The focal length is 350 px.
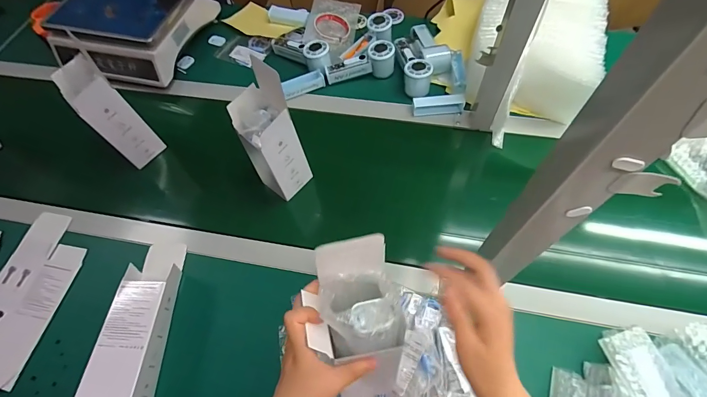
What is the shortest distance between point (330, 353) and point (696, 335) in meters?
0.456

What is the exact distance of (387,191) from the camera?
886mm

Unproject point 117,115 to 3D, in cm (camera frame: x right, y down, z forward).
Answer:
(-41.0, -14.3, 61.2)

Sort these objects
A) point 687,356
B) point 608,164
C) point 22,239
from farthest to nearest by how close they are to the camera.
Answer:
point 22,239 > point 687,356 > point 608,164

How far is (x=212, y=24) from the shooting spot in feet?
2.874

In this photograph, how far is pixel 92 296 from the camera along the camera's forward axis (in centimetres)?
58.5

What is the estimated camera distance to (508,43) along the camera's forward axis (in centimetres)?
53.9

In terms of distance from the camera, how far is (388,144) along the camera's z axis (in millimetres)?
834

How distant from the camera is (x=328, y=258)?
1.113ft

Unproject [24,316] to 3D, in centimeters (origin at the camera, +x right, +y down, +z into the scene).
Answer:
(-52.0, 18.6, 55.7)

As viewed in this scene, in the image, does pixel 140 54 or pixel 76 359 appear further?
pixel 140 54

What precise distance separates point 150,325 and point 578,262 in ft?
2.197

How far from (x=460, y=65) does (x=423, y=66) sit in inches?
4.66

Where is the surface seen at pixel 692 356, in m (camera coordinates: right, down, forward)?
(0.411, 0.192, 0.428)

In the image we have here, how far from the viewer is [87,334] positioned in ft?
1.841

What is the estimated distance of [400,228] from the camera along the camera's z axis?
0.943 m

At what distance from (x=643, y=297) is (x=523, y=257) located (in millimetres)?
377

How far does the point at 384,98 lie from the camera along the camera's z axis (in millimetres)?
814

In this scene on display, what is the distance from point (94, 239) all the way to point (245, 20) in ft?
2.018

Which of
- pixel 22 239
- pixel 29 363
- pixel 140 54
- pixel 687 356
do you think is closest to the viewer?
pixel 687 356

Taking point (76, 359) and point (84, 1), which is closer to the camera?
point (76, 359)

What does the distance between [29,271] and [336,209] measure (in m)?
0.591

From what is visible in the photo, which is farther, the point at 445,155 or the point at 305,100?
the point at 445,155
